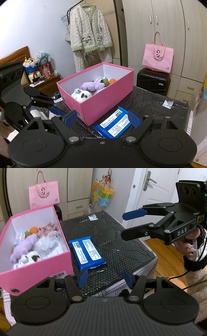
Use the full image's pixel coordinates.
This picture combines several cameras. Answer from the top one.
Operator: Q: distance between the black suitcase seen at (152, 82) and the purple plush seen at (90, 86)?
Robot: 72.6 cm
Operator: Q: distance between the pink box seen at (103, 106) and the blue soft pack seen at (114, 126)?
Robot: 8.2 cm
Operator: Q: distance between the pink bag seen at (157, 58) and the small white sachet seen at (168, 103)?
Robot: 66.9 cm
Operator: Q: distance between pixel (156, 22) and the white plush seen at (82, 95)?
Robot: 102.4 cm
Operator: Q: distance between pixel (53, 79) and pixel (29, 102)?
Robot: 114.3 cm
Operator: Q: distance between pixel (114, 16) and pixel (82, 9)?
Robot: 44.7 cm
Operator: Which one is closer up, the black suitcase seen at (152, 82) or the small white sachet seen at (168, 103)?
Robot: the small white sachet
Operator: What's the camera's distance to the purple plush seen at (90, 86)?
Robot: 40.8 cm
